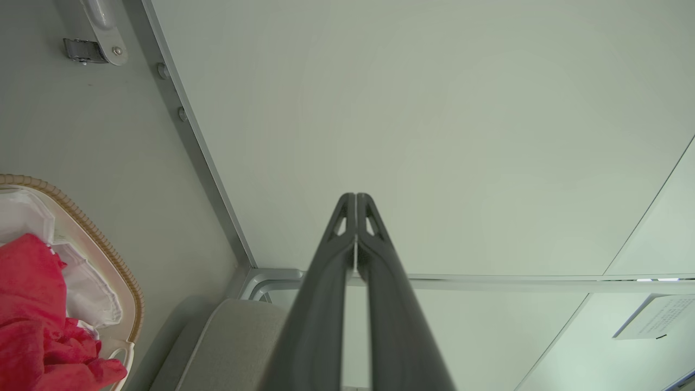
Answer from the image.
Between the spot at (296, 32) and the spot at (175, 271), how much farther out is the latter?
1. 95 mm
2. 145 mm
Answer: 2. 145 mm
Between the spot at (122, 185) and the spot at (512, 170), how much farther out is the latter?
1. 64 mm
2. 136 mm
3. 93 mm
Answer: 3. 93 mm
Between the spot at (555, 109) and the spot at (160, 120), how much farther out is the latter?
1. 92 mm
2. 44 mm
Answer: 1. 92 mm
How far away from the viewer does the spot at (596, 124) sit?
1. 1027 mm
2. 519 mm
3. 2033 mm
Answer: 2. 519 mm
Find the real distance, not the image one, between the spot at (122, 185) and the spot at (555, 109).
1. 497 mm
2. 1551 mm
3. 878 mm
Answer: 3. 878 mm
